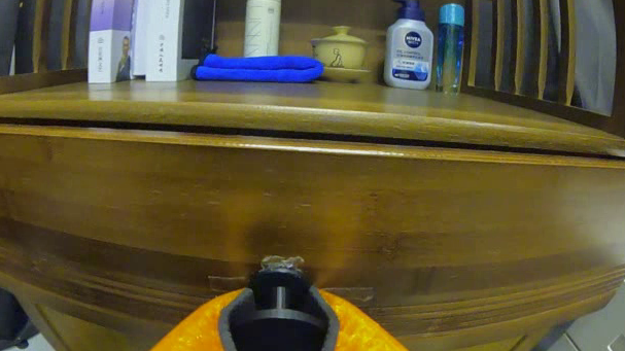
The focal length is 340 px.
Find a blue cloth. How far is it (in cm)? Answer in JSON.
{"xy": [280, 68], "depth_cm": 35.4}
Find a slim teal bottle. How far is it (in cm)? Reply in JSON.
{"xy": [449, 37], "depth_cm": 39.4}
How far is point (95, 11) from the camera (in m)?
0.288
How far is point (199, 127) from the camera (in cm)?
17.2
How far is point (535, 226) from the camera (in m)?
0.169
